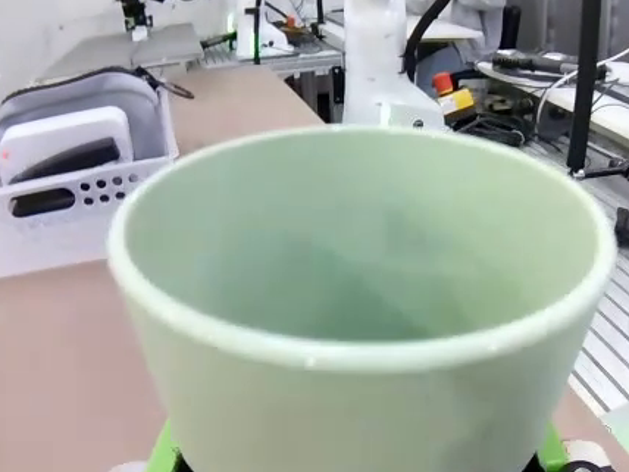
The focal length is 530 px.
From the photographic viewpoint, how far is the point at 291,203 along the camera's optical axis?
0.121 meters

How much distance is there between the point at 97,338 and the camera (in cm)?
30.7

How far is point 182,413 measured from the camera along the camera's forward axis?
7.6 cm

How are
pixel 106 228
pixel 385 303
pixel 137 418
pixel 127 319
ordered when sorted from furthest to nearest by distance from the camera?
pixel 106 228, pixel 127 319, pixel 137 418, pixel 385 303

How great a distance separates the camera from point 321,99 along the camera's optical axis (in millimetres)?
2154

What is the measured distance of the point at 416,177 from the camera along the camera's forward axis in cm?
11.7

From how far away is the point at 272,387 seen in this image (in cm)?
6.0

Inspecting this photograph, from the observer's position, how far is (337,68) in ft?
6.452

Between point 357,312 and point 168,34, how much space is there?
7.568 feet

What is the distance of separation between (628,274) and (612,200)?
211mm

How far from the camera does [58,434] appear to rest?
239 millimetres

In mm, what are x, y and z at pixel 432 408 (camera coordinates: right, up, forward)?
(14, -21, 60)

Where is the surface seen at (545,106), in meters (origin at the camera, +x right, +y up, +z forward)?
(0.466, 0.261, 0.984)

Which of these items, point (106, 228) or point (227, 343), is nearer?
point (227, 343)

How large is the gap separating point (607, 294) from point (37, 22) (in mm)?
3173

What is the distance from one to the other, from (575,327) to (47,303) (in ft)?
1.167

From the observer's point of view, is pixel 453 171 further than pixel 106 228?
No

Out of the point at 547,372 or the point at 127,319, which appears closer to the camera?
the point at 547,372

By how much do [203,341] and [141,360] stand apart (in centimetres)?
25.0

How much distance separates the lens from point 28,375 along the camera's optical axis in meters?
0.276

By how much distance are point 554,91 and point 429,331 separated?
3.364 ft

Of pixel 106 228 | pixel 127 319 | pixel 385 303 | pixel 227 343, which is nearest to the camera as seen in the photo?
pixel 227 343

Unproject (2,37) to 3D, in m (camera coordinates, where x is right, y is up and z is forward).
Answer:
(-1.841, 1.173, 2.618)
